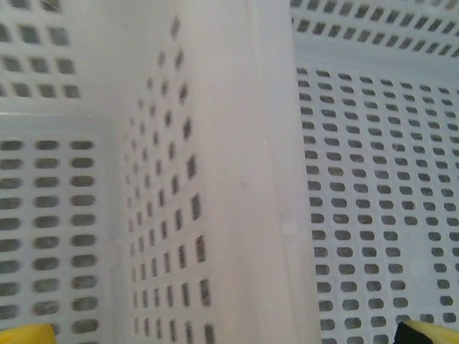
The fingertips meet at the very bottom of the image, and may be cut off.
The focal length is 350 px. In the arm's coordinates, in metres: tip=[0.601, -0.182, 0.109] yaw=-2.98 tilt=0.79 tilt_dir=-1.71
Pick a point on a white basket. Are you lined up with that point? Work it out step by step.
White basket: at (127, 172)
Spot straight below the gripper: (222, 340)
Offset right in the image ~ -0.029 m
Offset up in the image ~ 0.072 m
Image right, in the arm's axes = (cos(yaw), sin(yaw)) = (cos(-2.98), sin(-2.98)) = (-0.987, -0.161)
Image up, in the arm's axes = (-sin(yaw), cos(yaw)) = (0.161, -0.987)
Move = offset right * image right + offset up * image up = -0.029 * (-0.987, -0.161) + 0.072 * (0.161, -0.987) = (0.040, -0.066) m
Target = tip + move = (0.601, -0.182) + (0.040, -0.066) = (0.641, -0.248) m
Length of the move = sqrt(0.040**2 + (-0.066)**2) = 0.077 m
Lined up (within 0.02 m)? 0.077 >= 0.02, so no
